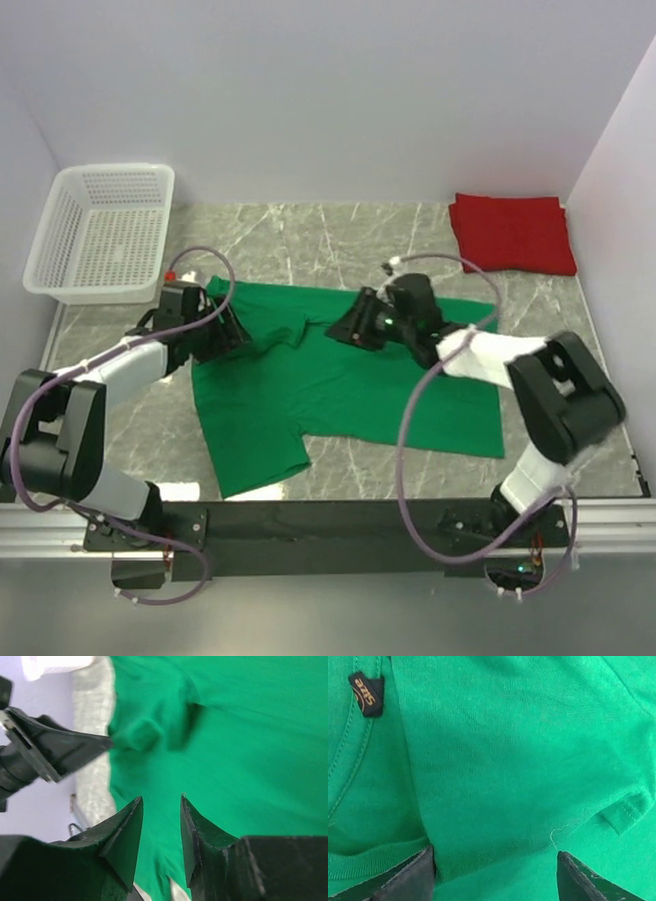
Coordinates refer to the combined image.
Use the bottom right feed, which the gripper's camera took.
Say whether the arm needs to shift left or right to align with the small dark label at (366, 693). left
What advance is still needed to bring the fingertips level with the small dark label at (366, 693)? approx. 4.4 centimeters
